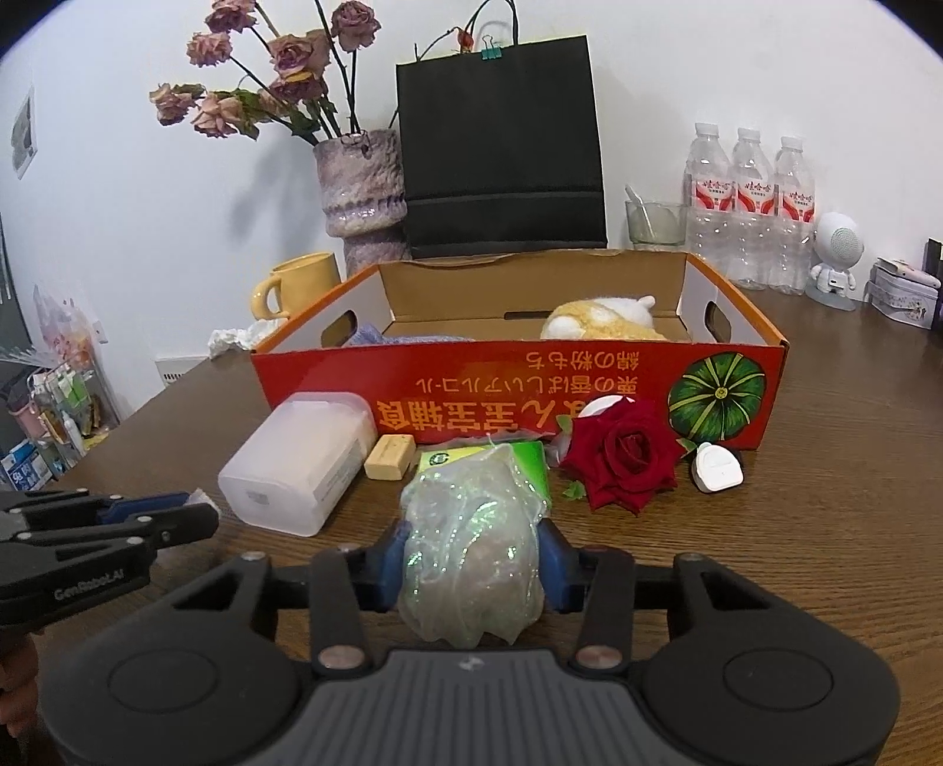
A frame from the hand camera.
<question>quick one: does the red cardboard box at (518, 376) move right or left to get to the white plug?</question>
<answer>right</answer>
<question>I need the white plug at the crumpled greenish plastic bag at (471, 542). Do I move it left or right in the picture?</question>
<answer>left</answer>
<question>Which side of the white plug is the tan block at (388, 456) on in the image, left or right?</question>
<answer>left</answer>
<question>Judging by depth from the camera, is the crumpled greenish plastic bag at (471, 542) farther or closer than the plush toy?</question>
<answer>closer</answer>
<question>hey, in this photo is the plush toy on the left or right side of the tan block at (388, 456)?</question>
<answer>right</answer>
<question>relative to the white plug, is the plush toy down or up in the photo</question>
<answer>up</answer>
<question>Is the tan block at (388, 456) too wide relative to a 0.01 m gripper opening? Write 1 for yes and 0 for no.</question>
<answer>1</answer>
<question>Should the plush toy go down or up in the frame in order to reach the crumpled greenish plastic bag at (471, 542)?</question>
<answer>down</answer>
